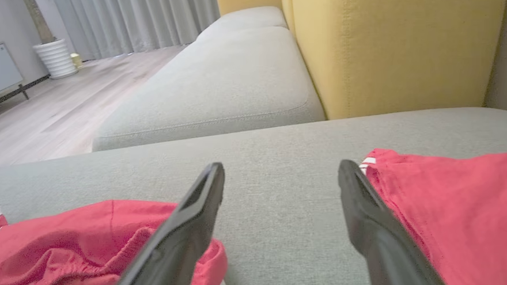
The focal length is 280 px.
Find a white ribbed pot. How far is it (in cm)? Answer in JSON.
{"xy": [52, 56], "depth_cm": 290.3}
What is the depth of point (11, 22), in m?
2.664
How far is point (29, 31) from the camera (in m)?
2.865
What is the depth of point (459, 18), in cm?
47.5
